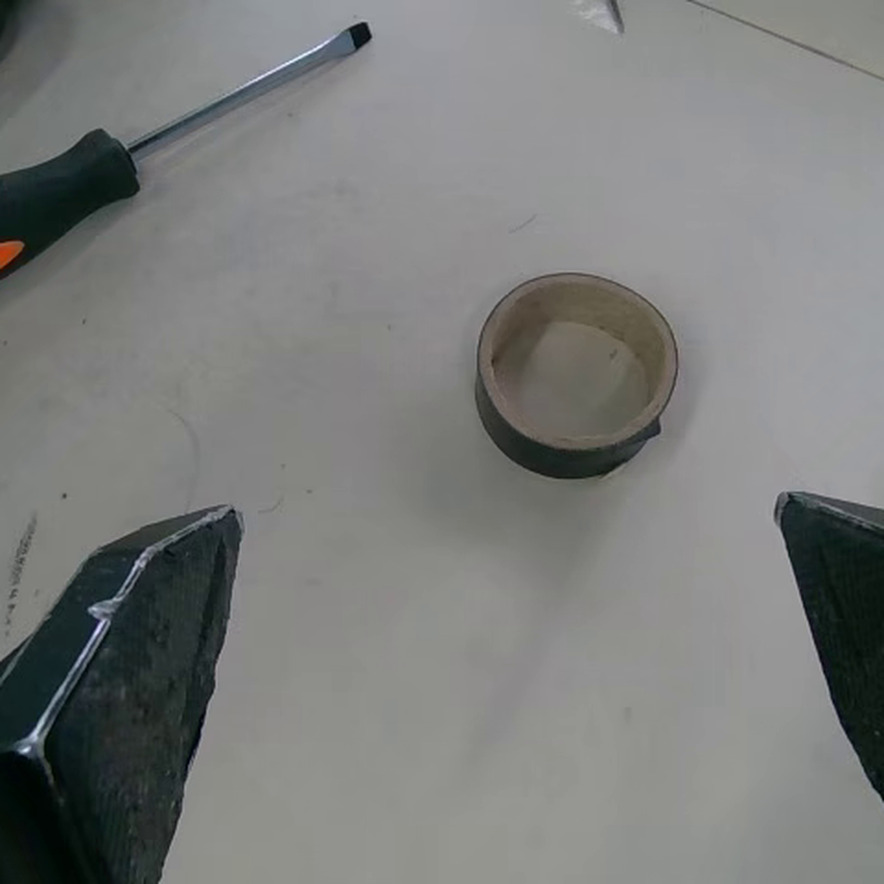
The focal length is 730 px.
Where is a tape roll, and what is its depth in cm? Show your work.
Location: (582, 299)
Edges: (541, 472), (603, 279)
Apparent size = √((603 − 541)² + (472 − 279)²) = 203 px
Real size ≈ 5.2 cm
Depth = focal length × real size / apparent size = 730 × 5.2 / 203 = 18.7 cm
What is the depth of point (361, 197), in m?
0.213
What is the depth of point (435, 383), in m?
0.189
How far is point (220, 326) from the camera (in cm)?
19.6
